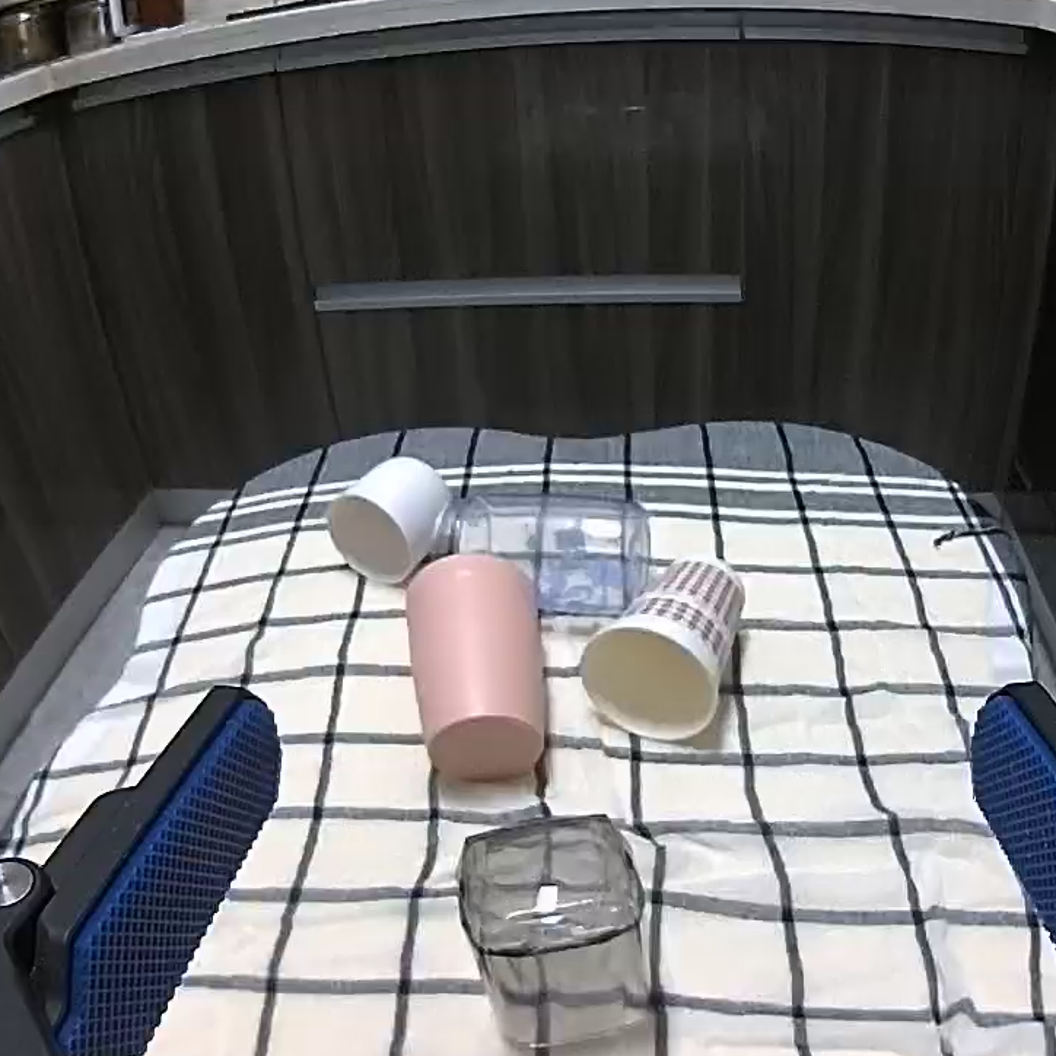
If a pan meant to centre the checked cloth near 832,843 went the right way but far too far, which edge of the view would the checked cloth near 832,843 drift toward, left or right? Left.
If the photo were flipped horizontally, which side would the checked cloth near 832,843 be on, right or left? Left.
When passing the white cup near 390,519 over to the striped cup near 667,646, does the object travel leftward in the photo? No.
